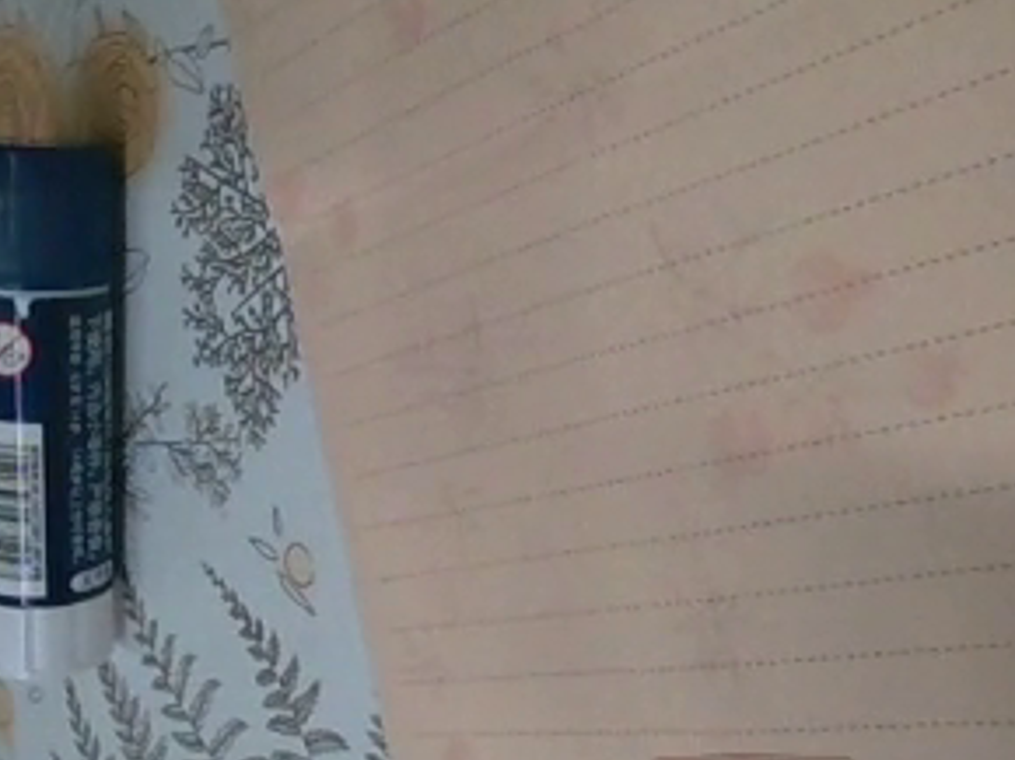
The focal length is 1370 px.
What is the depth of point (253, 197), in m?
0.220
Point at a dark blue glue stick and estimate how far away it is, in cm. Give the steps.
Location: (43, 401)
Edges: (43, 145), (43, 677)
Apparent size = 677 − 145 = 532 px
True size ≈ 9.6 cm
Distance = focal length × true size / apparent size = 1370 × 9.6 / 532 = 24.7 cm
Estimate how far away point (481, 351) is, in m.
0.188
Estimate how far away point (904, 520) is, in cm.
14.6
